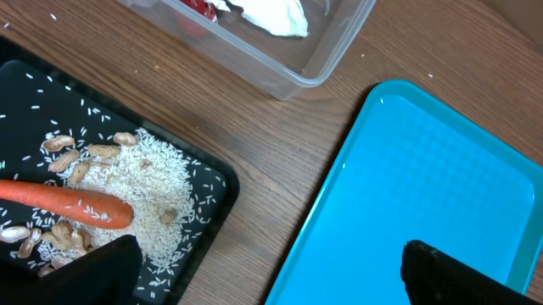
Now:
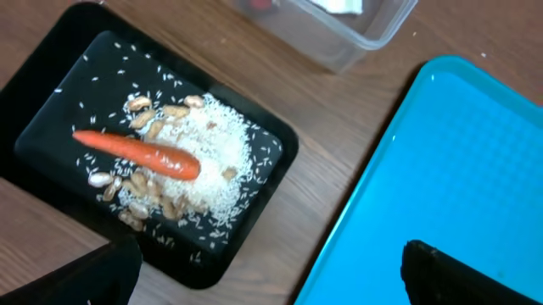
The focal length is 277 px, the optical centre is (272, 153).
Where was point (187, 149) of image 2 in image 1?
[117, 194]
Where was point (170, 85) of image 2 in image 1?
[97, 120]
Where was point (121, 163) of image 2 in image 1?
[40, 212]
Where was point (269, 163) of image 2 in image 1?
[212, 200]
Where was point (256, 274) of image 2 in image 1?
out of view
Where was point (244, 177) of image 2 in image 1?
[186, 218]
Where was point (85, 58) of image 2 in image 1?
out of view
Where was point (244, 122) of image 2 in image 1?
[184, 158]
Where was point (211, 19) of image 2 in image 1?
[142, 43]
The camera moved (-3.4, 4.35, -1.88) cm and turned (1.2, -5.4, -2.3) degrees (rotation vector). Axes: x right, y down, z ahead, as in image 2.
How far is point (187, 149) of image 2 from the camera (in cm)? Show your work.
In image 1: (117, 194)
Lens distortion: small
With the camera's turn undone = (117, 194) rotated by (-1.2, 5.4, 2.3) degrees = (148, 192)
Disparity in y = 192 − 149 = 43 px
Pixels from centre = 192 − 153 = 39 px
Depth = (focal length × move down − pixels from centre × move ahead) ÷ disparity = (277 × 4.35 − 39 × (-1.88)) ÷ 43 = (1204.95 − (-73.32)) ÷ 43 = 1278.27 ÷ 43 = 29.7 cm
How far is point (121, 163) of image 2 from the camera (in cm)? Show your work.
In image 1: (40, 212)
Lens distortion: small
With the camera's turn undone = (40, 212) rotated by (-1.2, 5.4, 2.3) degrees = (78, 205)
Disparity in x = 78 − 121 = -43 px
Pixels from centre = 78 − 272 = -194 px
Depth = (focal length × move right − pixels from centre × move ahead) ÷ disparity = (277 × (-3.4) − (-194) × (-1.88)) ÷ (-43) = (-941.8 − 364.72) ÷ (-43) = -1306.52 ÷ (-43) = 30.4 cm
